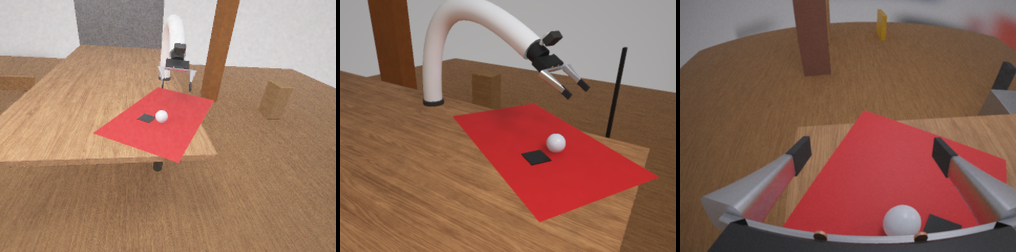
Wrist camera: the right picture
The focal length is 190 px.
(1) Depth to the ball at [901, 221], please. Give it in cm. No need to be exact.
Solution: Maybe 22 centimeters.
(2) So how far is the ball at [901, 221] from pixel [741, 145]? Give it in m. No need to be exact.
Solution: 1.71 meters
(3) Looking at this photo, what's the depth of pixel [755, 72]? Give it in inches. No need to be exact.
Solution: It's 98 inches away.
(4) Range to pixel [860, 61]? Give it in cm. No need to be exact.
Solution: Depth: 248 centimeters.
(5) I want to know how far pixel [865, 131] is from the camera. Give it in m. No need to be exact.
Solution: 0.41 meters, roughly.
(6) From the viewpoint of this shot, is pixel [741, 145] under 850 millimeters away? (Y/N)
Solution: N.
